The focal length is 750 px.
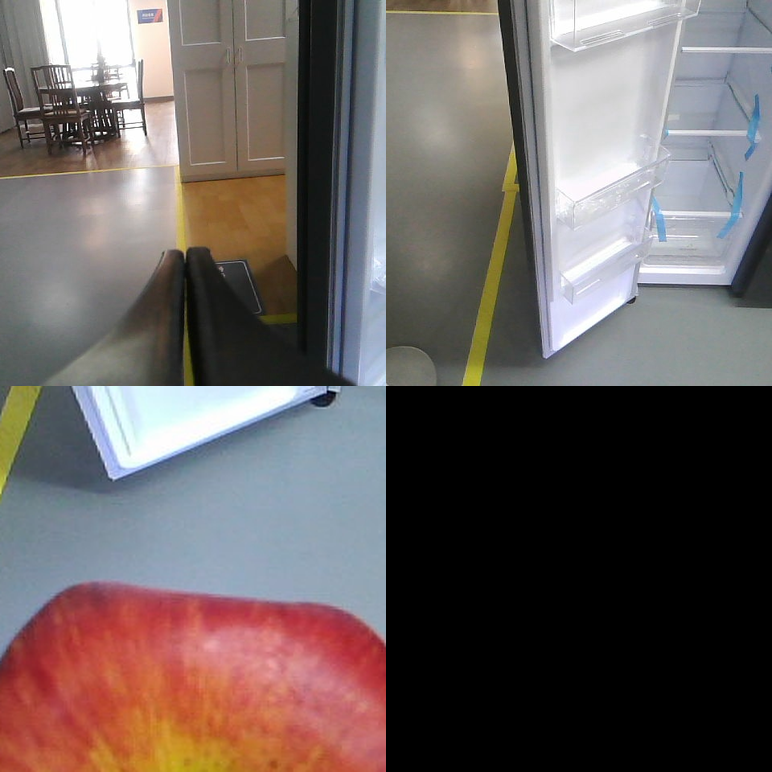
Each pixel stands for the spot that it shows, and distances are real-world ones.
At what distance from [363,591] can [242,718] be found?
1.062 m

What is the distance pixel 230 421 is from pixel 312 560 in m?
0.247

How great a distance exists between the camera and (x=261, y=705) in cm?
9.2

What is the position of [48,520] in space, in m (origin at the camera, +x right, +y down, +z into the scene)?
(-0.237, -0.096, 1.219)

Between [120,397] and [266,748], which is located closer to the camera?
[266,748]

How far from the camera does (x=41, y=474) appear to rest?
1.250 metres

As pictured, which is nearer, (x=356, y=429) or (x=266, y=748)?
(x=266, y=748)

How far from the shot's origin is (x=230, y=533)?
1.179 m

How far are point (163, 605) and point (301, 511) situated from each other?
1.100m

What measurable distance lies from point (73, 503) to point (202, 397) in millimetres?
297

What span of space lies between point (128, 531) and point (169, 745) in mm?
1116

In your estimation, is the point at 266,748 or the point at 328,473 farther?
the point at 328,473

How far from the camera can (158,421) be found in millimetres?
1072

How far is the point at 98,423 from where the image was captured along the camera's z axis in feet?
3.282

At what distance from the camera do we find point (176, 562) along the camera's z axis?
46.08 inches

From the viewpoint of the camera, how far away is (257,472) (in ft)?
3.976

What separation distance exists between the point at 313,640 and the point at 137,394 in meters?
0.937

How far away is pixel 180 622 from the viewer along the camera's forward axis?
0.318ft

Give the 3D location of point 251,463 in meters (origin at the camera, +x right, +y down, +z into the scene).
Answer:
(0.096, -0.191, 1.220)

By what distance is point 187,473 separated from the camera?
1.224 m

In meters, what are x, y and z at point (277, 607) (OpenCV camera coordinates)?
(0.011, 0.004, 0.102)

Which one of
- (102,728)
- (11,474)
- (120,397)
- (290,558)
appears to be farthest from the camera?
(11,474)

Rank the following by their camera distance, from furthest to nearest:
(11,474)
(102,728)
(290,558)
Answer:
(11,474) → (290,558) → (102,728)
